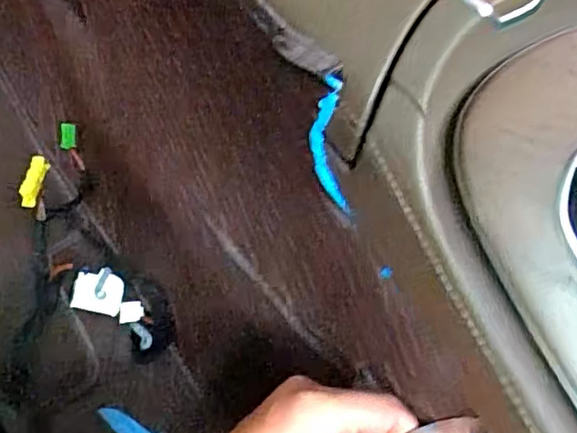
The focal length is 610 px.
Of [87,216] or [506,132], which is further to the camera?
[87,216]

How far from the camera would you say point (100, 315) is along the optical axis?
627mm

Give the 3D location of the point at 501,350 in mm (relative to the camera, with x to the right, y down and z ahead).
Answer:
(85, 54, 244)

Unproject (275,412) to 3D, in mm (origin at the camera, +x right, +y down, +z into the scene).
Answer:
(-7, 104, 321)

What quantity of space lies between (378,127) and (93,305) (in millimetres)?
448

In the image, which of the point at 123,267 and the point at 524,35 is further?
the point at 123,267

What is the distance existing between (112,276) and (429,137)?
45.4 centimetres

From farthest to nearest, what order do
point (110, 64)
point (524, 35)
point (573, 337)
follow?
point (110, 64)
point (524, 35)
point (573, 337)

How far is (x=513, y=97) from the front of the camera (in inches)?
10.68

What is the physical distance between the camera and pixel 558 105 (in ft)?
0.895

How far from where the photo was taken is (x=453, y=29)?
280 mm

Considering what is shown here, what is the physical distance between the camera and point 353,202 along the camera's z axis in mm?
310

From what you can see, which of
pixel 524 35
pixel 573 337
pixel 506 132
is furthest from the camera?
pixel 524 35

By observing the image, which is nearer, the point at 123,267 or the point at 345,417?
the point at 345,417

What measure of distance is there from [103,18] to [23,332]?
12.49 inches

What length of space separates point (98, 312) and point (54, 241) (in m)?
0.093

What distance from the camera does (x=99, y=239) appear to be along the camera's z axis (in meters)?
0.646

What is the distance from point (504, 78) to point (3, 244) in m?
0.537

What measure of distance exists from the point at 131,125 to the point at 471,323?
52.9 centimetres

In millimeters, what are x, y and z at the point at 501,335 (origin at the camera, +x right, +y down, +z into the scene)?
(86, 48, 244)

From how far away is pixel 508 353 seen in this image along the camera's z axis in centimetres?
24.2

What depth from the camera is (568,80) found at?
28.1 centimetres

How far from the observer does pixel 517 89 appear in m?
0.275
